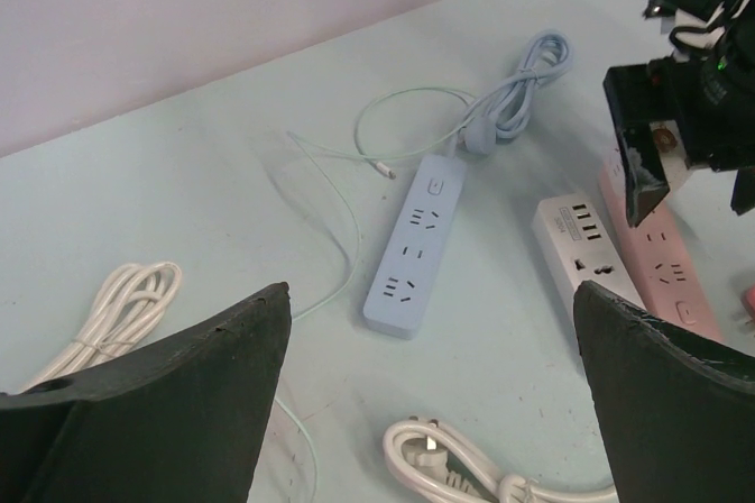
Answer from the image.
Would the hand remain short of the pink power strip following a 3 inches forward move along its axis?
yes
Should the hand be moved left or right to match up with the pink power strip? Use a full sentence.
In this image, the pink power strip sits on the gripper's right.
